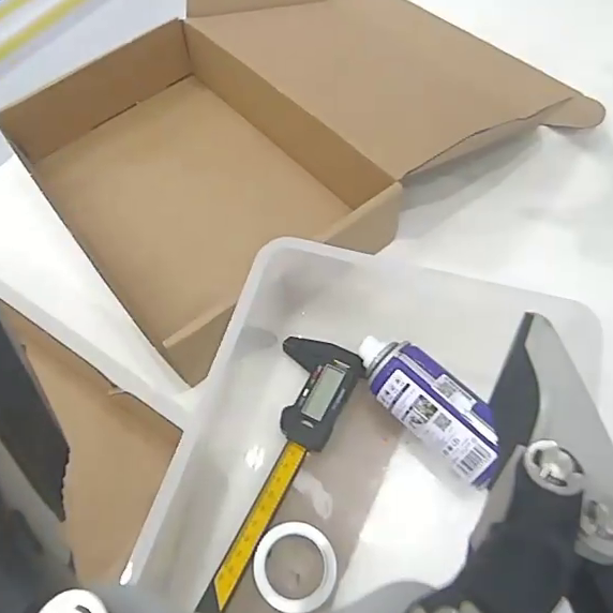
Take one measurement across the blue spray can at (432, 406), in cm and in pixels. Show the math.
Real size ≈ 4.3 cm
Edges: (410, 430), (457, 379)
Size in pixels = √((457 - 410)² + (430 - 379)²) = 69 px
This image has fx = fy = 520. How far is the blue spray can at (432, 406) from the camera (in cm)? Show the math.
Depth = focal length · real size / size in pixels = 520 · 4.3 / 69 = 32.4 cm
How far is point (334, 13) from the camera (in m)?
0.591
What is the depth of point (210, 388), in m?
0.279
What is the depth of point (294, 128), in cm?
45.7
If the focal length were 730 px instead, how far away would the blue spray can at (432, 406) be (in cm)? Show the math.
Depth = focal length · real size / size in pixels = 730 · 4.3 / 69 = 45.5 cm
